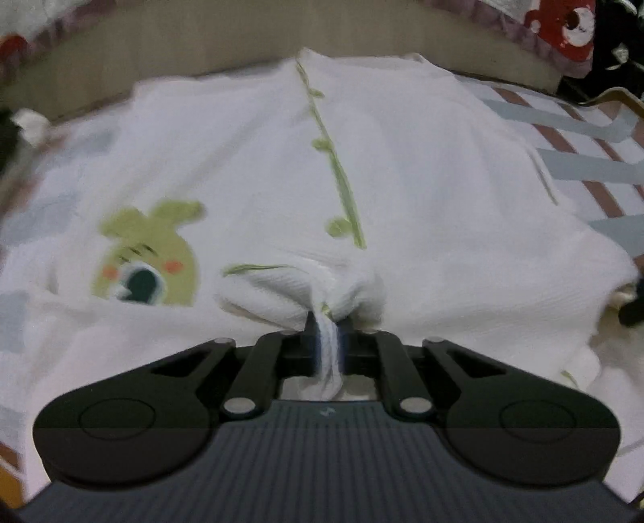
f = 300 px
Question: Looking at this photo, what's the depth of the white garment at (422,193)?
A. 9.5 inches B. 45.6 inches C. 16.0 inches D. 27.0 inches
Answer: A.

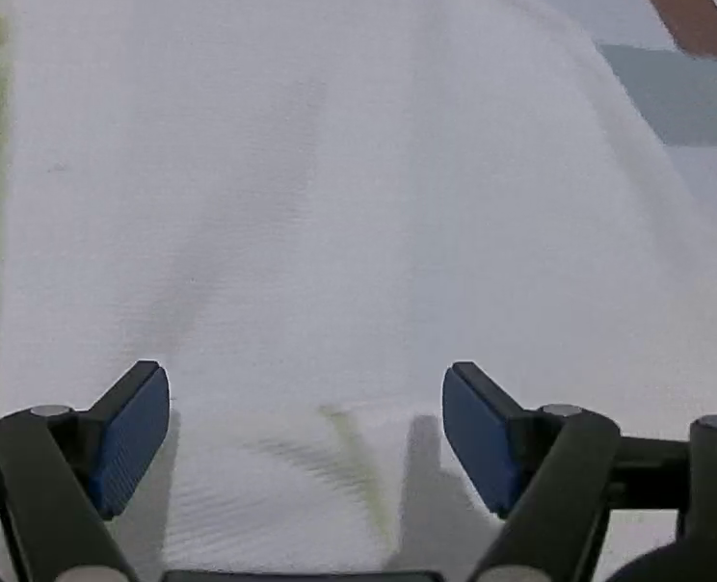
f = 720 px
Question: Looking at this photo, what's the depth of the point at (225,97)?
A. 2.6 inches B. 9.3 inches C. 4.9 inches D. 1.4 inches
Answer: B.

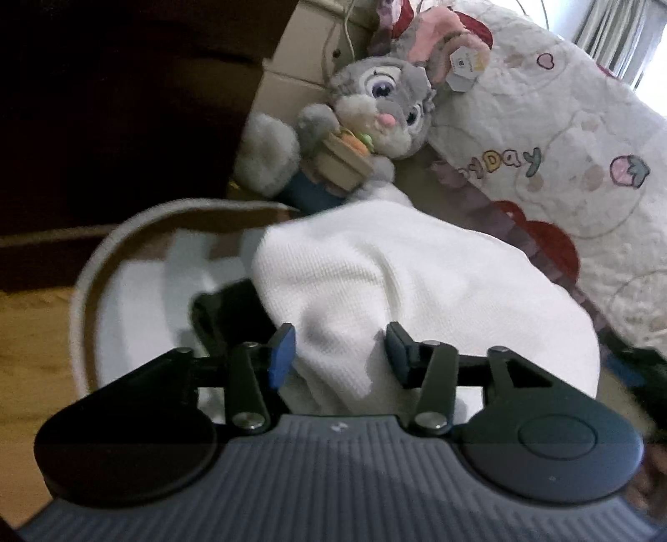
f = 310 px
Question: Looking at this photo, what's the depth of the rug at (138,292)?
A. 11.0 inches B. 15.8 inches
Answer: A.

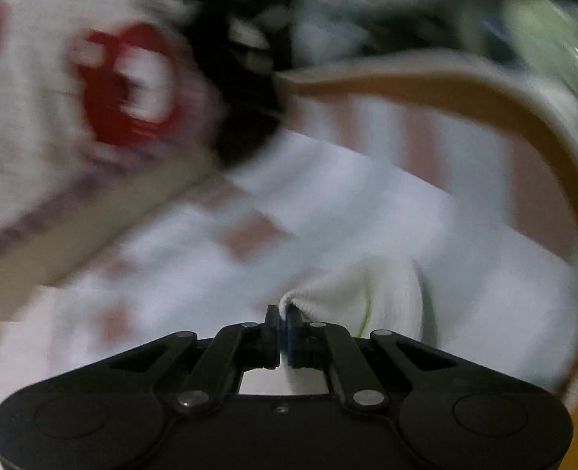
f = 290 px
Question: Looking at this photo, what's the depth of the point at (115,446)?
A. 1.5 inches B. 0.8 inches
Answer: A.

